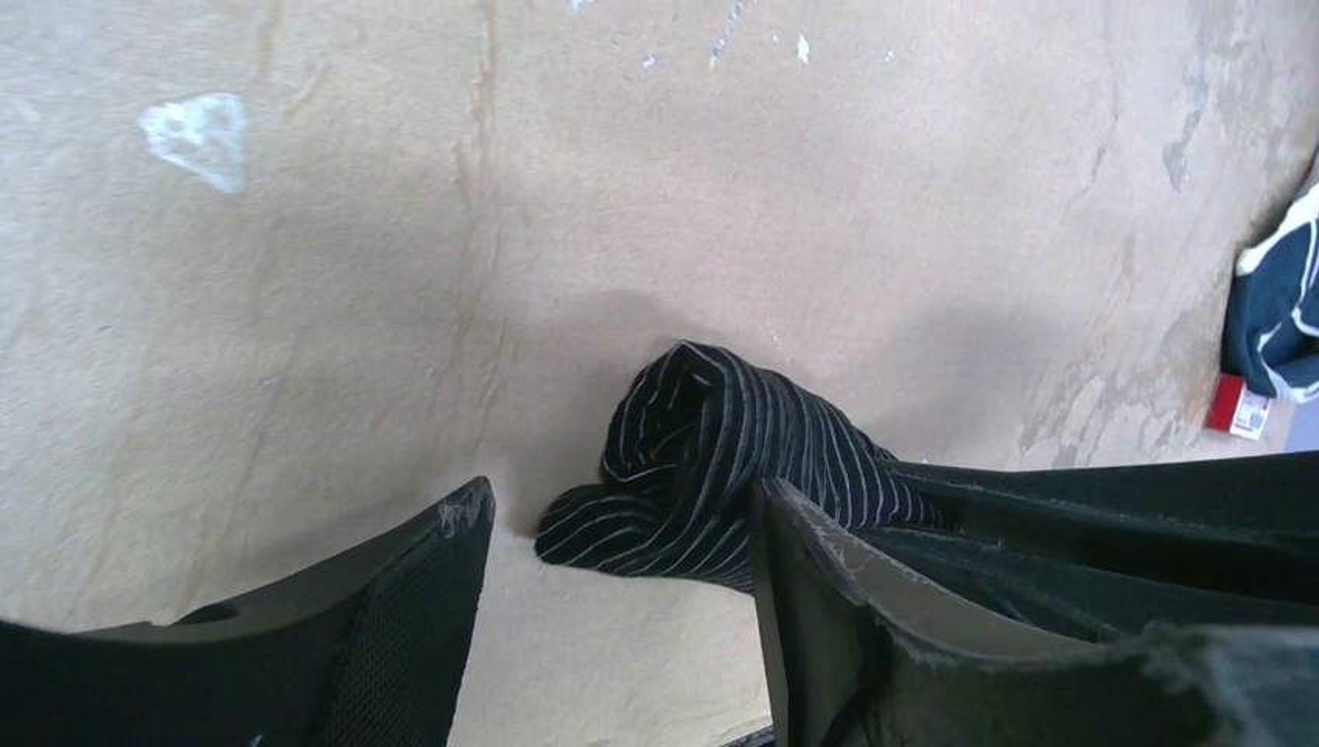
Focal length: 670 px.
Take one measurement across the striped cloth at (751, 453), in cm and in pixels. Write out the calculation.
Real size ≈ 5.8 cm
Edge pixels: (729, 586), (766, 370)
Size in pixels = √((766 - 729)² + (586 - 370)²) = 219 px
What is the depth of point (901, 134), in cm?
22.2
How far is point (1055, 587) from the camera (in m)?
0.15
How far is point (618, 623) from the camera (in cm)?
19.7
